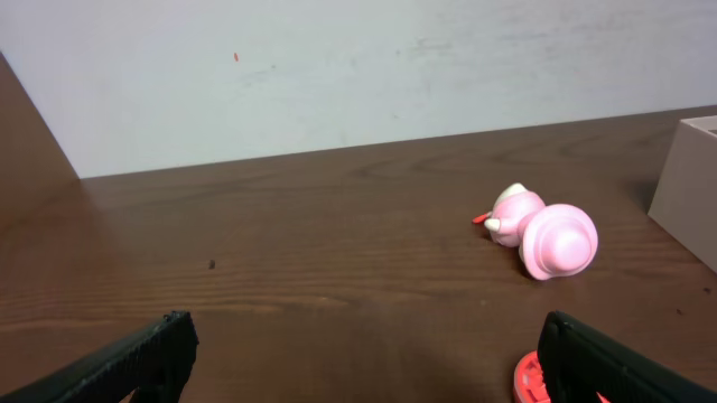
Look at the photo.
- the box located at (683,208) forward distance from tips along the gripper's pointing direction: 21.6 centimeters
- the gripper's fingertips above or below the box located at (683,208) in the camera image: below
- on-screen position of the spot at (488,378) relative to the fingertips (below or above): below
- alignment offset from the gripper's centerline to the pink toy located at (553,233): right 15.6 centimeters and down 7.9 centimeters
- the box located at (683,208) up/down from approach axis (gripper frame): down 7.4 centimeters
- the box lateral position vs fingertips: right 28.9 centimeters
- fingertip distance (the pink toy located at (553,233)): 25.2 centimeters
